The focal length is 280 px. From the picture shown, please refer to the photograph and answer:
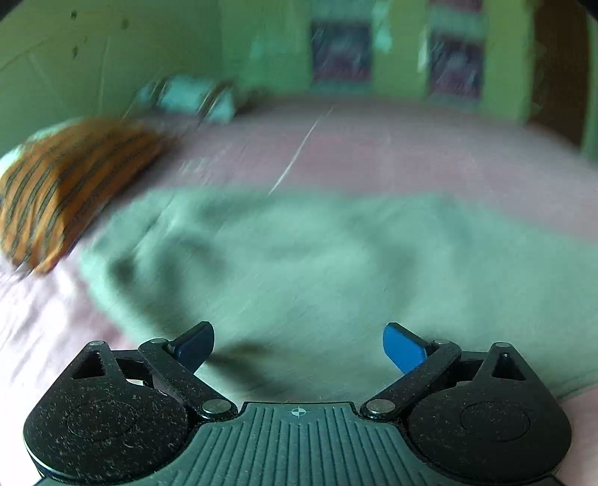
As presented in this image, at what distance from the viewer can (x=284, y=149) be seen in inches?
18.17

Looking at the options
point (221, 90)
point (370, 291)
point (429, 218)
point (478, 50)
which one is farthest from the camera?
point (478, 50)

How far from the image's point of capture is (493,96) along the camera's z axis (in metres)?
1.321

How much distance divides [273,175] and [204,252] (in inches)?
7.80

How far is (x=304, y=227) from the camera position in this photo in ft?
0.825

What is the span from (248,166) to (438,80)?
169.4cm

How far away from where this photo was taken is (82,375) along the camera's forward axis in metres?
0.065

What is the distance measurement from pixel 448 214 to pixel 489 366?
23.1cm

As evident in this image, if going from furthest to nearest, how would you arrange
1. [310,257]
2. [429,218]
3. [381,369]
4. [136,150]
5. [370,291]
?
[136,150]
[429,218]
[310,257]
[370,291]
[381,369]

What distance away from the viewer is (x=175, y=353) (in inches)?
3.63

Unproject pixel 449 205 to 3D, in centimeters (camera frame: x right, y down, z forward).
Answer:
(16.9, -5.6, 27.8)

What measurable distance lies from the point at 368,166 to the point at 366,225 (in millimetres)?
178

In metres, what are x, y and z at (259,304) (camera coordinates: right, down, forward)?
(-0.026, 0.033, 0.187)

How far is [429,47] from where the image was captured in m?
1.251

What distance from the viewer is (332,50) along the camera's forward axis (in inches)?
55.35

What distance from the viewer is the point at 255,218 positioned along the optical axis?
0.267m

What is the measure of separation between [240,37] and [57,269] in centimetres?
187.0

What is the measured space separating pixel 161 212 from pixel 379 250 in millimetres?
194

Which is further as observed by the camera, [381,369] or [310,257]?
[310,257]

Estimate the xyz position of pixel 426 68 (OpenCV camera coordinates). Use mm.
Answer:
(817, -1186, 1353)

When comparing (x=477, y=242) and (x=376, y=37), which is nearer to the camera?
(x=477, y=242)

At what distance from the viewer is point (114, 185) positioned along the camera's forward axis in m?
0.364
